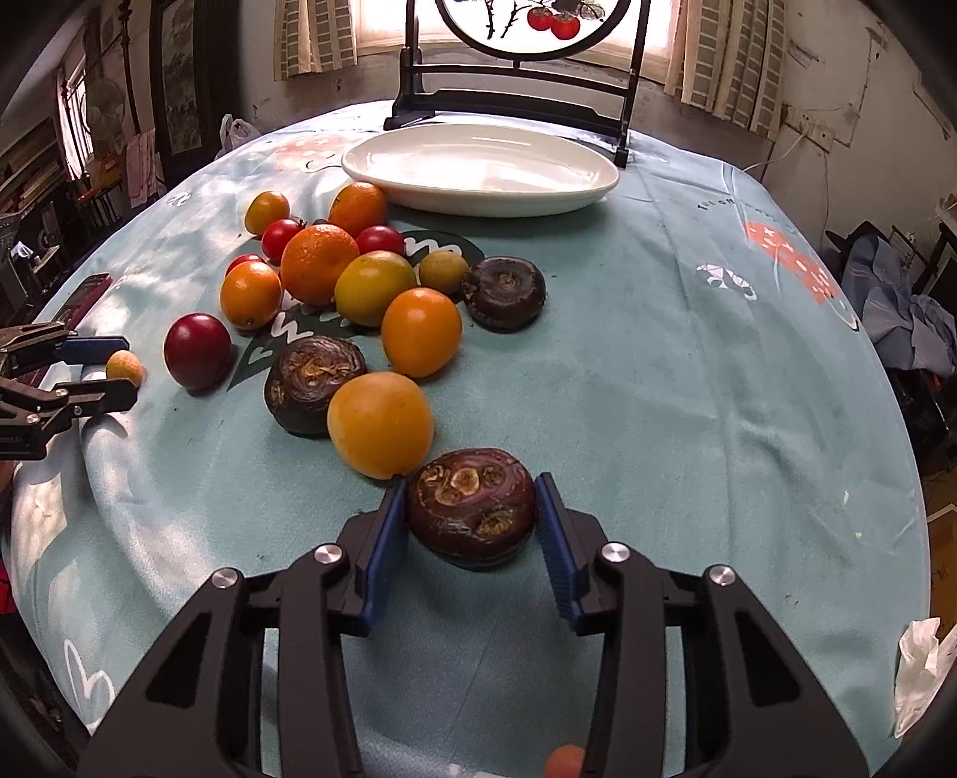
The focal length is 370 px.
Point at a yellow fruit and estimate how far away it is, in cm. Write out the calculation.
Position in the image: (374, 279)
Endpoints: (344, 317), (399, 255)
Size in pixels = √((399 - 344)² + (317 - 255)²) = 83 px
Actual size ≈ 4.0 cm
Distance from the camera = focal length × actual size / size in pixels = 370 × 4.0 / 83 = 17.8 cm
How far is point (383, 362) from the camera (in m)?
0.172
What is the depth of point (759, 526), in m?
0.117
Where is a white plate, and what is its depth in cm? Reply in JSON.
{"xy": [440, 169], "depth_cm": 31.7}
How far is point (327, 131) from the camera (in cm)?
44.7
